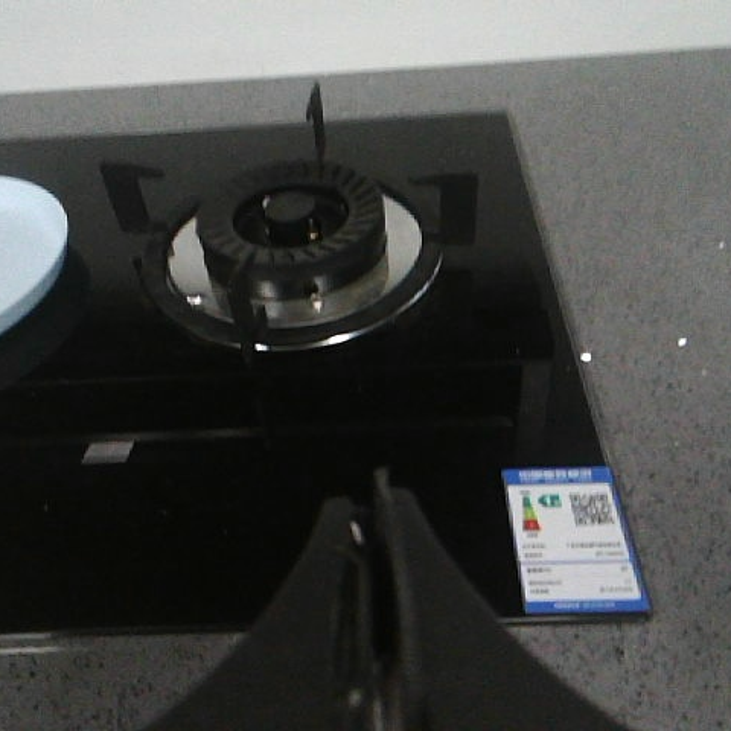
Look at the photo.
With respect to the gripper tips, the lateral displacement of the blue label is 8.5 centimetres to the right.
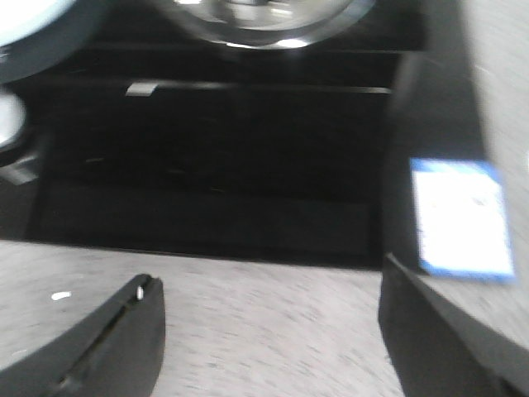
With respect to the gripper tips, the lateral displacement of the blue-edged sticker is 11.1 centimetres to the right.
